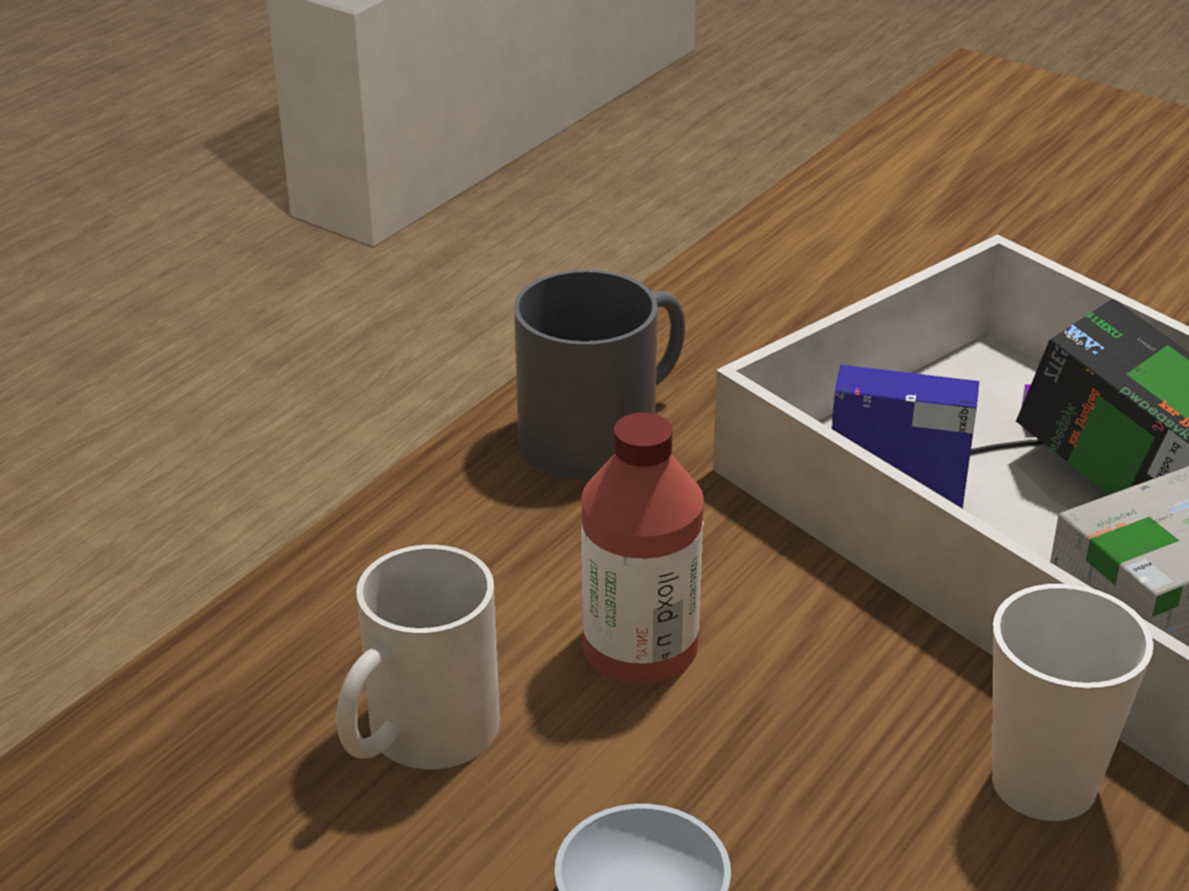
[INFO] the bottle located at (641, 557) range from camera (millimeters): 970
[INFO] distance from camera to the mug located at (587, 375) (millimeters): 1128
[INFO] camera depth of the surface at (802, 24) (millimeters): 3495
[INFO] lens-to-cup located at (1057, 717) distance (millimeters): 887
